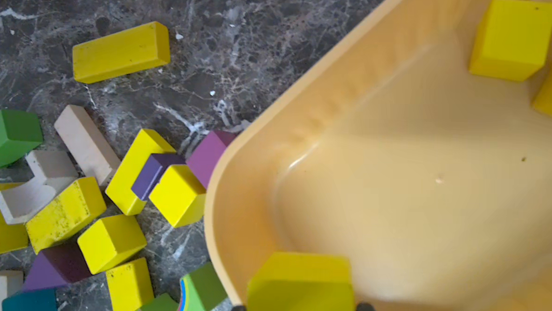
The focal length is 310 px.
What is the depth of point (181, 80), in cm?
26.0
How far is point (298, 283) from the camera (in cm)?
8.7
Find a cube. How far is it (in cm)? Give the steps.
Pixel: (177, 196)
Edge pixels: (162, 213), (198, 181)
Size in the image = √((198 - 162)² + (213 - 181)²) = 48 px
True size ≈ 3.4 cm
Distance = focal length × true size / size in the image = 310 × 3.4 / 48 = 22.0 cm
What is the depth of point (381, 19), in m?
0.149
